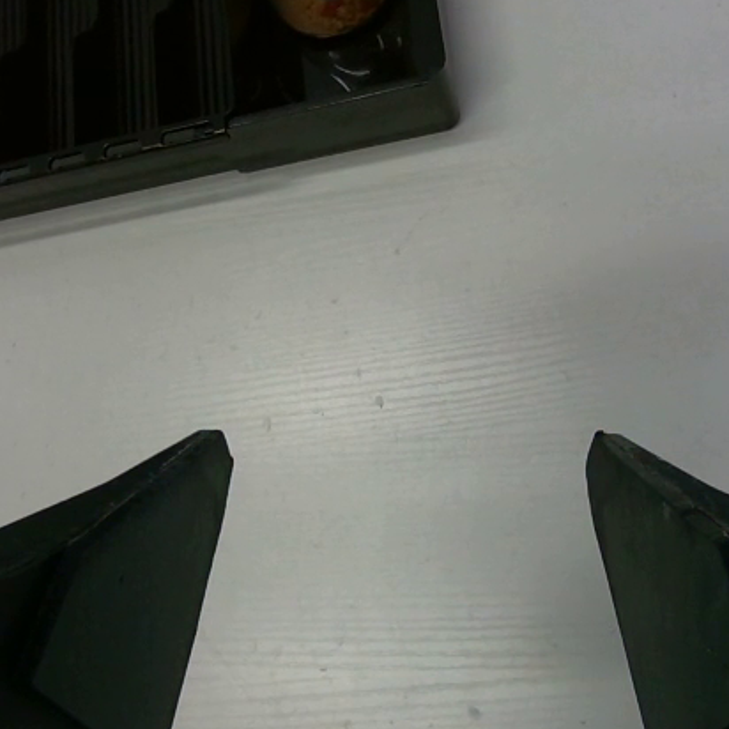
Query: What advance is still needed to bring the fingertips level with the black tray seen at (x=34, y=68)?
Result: 10.2in
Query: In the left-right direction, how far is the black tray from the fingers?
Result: left: 7.6in
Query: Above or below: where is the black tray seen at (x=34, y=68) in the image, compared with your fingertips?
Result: above
